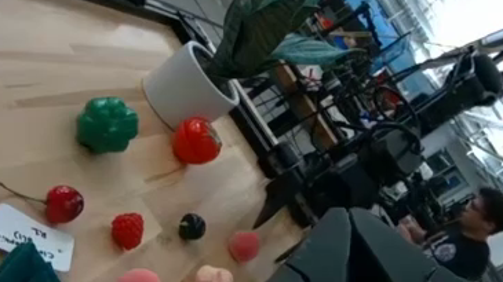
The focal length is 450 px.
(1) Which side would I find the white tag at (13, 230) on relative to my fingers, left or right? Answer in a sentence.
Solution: To center on the white tag at (13, 230), the arm must translate left.
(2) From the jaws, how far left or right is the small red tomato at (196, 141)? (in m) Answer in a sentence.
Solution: The left/right displacement of the small red tomato at (196, 141) relative to the tool tip is 0.142 m left.
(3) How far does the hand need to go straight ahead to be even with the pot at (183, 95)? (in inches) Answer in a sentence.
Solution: The gripper's remaining advance to be level with the pot at (183, 95) is 16.3 in.
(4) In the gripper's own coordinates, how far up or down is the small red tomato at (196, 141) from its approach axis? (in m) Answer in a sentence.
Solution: In the gripper's own frame, the vertical correction needed to align with the small red tomato at (196, 141) is 0.100 m down.
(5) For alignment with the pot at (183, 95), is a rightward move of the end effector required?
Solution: no
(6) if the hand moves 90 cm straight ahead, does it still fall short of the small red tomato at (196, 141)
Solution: no
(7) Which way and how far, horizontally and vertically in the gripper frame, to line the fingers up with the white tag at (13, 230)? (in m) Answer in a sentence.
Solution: To center the white tag at (13, 230) on the tool axis, the gripper moves 0.188 m left and 0.076 m down.
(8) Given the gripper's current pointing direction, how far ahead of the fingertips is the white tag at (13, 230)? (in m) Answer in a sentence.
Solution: Counting only the direction the gripper points, the white tag at (13, 230) is ahead of the jaw tips by 0.133 m.
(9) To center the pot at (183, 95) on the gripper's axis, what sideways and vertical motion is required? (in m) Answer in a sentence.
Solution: The sideways and vertical offset from the gripper's axis to the pot at (183, 95) is 0.163 m left and 0.057 m down.
